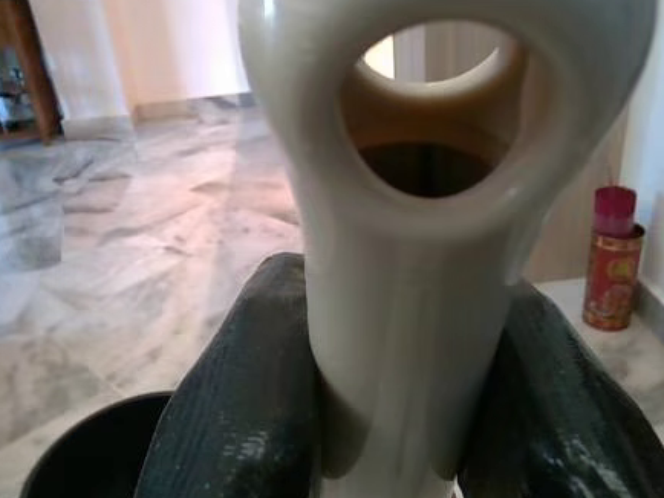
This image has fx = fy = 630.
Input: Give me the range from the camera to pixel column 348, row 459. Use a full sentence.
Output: The picture puts pixel column 348, row 459 at a depth of 0.077 m.
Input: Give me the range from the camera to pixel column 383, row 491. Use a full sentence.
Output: The picture puts pixel column 383, row 491 at a depth of 0.081 m.
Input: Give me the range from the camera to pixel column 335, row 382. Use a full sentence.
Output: The picture puts pixel column 335, row 382 at a depth of 0.068 m.
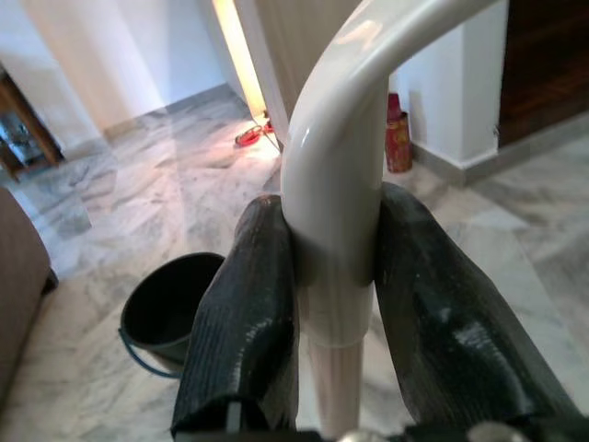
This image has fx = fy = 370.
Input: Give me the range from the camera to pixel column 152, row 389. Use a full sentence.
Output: The picture puts pixel column 152, row 389 at a depth of 0.958 m.
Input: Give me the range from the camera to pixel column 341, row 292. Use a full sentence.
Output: The picture puts pixel column 341, row 292 at a depth of 0.089 m.
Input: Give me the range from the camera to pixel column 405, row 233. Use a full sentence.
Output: The picture puts pixel column 405, row 233 at a depth of 0.066 m.
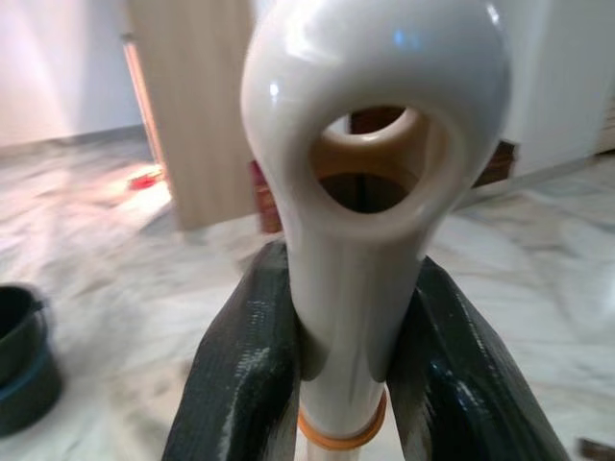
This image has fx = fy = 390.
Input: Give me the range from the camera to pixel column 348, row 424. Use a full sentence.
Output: The picture puts pixel column 348, row 424 at a depth of 0.092 m.
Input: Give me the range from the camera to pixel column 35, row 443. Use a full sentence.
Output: The picture puts pixel column 35, row 443 at a depth of 0.870 m.
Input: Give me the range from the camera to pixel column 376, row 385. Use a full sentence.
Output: The picture puts pixel column 376, row 385 at a depth of 0.082 m.
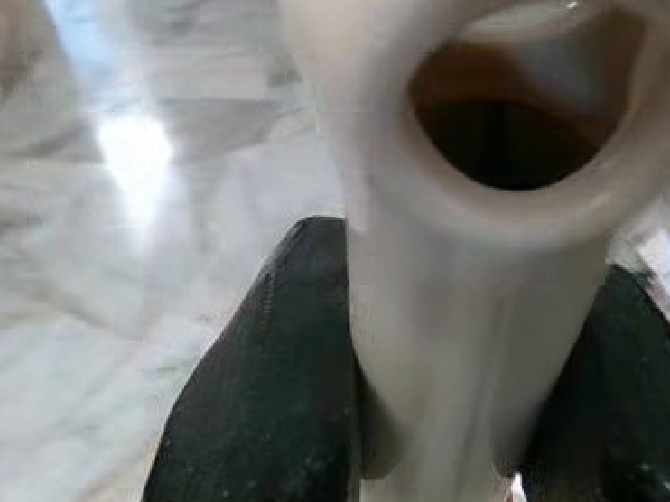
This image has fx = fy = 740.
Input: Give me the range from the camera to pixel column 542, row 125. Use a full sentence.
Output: The picture puts pixel column 542, row 125 at a depth of 0.061 m.
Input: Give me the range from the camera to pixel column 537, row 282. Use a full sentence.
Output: The picture puts pixel column 537, row 282 at a depth of 0.057 m.
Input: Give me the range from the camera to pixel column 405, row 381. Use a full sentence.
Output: The picture puts pixel column 405, row 381 at a depth of 0.067 m.
